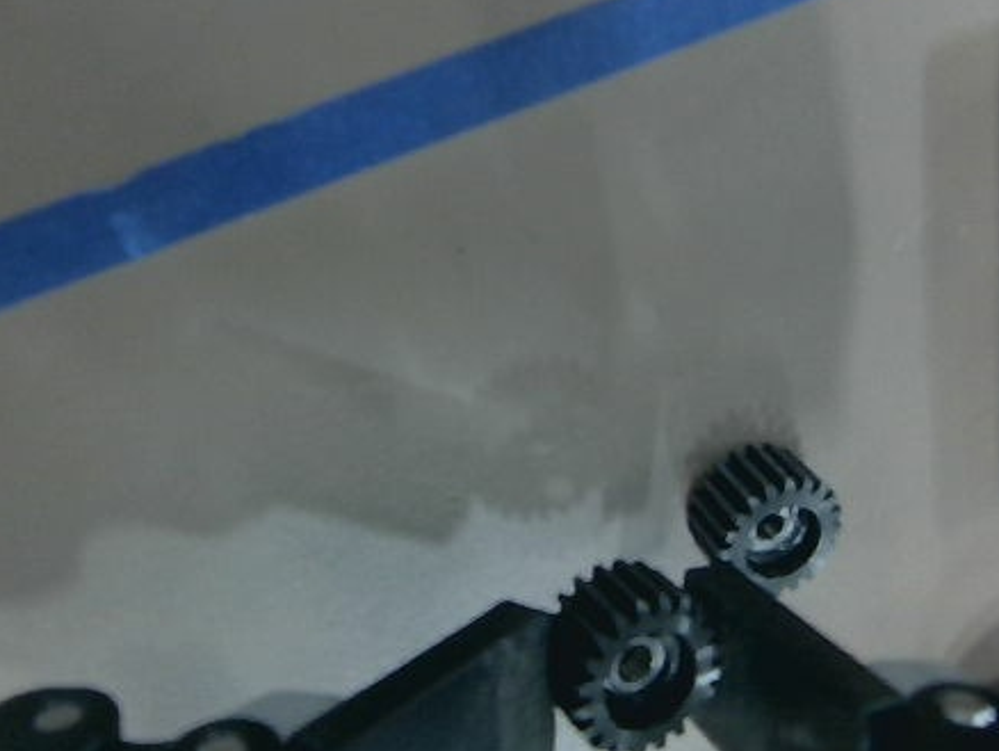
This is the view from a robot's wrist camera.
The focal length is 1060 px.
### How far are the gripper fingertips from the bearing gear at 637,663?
My estimate: 2.9 cm.

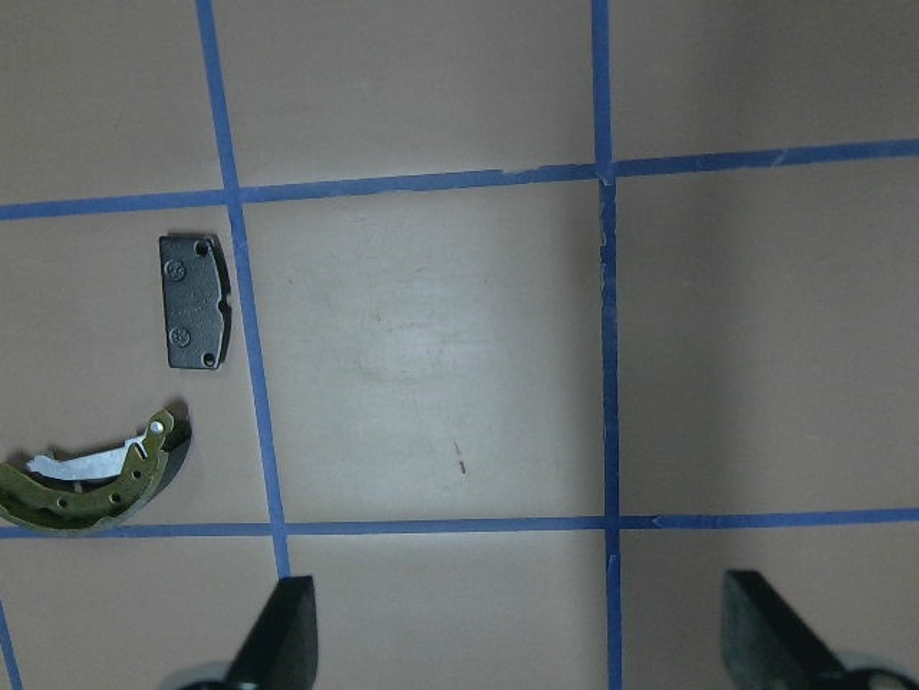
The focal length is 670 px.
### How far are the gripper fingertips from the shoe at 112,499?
My estimate: 41.2 cm.

